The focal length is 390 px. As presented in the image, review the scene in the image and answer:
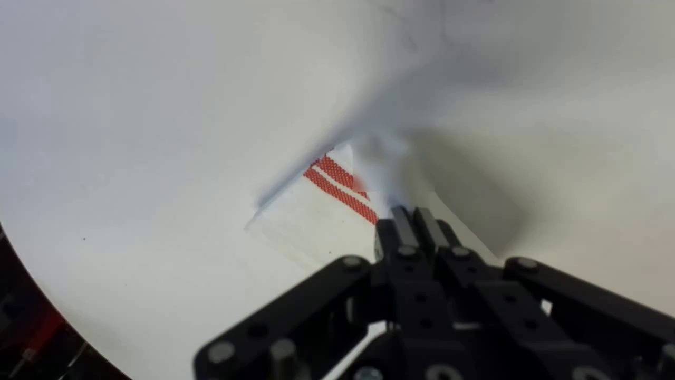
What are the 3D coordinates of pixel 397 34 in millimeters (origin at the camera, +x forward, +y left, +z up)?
(195, -30, 79)

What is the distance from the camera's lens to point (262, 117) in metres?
0.238

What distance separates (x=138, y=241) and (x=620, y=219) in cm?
36.5

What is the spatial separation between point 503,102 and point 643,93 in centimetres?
6.6

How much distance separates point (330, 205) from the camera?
0.275 metres

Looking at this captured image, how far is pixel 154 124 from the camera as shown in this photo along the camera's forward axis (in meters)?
0.254

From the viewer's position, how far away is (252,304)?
372mm

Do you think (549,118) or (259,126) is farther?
(259,126)

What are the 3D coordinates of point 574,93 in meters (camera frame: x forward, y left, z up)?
(0.200, -0.122, 0.051)

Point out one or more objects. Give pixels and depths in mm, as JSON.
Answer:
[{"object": "towel", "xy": [311, 221], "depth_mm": 288}]

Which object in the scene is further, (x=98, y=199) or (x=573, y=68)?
(x=98, y=199)

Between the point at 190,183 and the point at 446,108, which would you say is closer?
the point at 446,108

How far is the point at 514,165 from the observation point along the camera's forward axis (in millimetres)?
232

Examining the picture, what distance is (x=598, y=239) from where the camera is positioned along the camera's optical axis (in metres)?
0.258

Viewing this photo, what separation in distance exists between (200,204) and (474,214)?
7.87 inches

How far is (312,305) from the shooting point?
0.327ft

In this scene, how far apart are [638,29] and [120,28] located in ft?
0.861

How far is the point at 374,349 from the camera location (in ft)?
0.298
